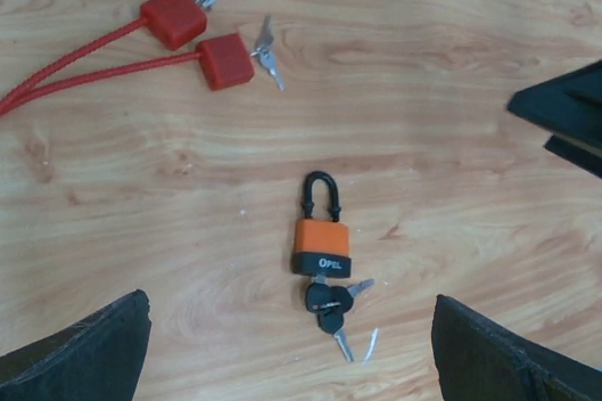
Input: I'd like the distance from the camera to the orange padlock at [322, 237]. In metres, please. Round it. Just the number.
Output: 0.38
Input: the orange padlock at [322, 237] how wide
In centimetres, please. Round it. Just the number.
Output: 4
